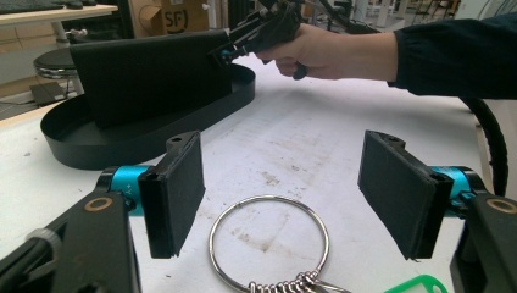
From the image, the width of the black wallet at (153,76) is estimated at ten centimetres.
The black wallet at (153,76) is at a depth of thirty-five centimetres.
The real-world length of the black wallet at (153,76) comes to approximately nineteen centimetres.
